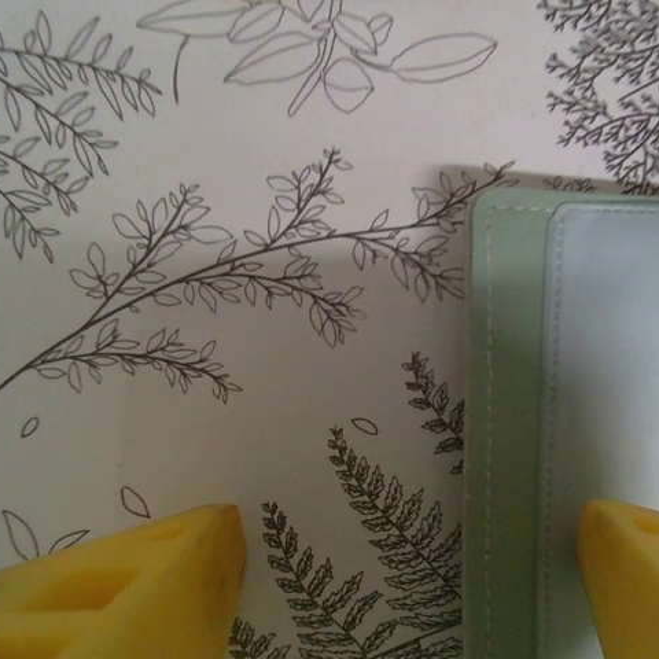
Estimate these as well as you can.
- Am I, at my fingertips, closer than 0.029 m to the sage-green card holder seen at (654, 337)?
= No
